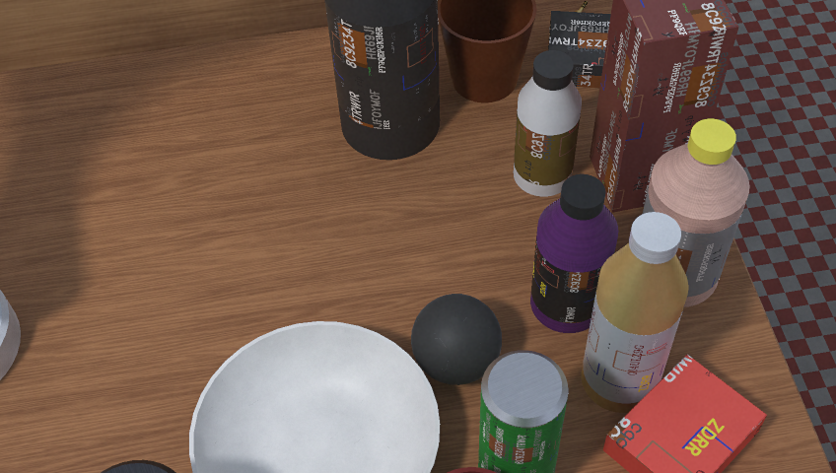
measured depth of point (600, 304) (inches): 28.1
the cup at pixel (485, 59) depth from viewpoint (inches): 36.3
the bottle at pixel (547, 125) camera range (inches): 33.2
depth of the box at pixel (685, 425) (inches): 29.8
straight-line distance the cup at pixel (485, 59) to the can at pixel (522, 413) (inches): 14.7
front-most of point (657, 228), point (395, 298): point (657, 228)
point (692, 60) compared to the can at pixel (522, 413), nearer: can at pixel (522, 413)
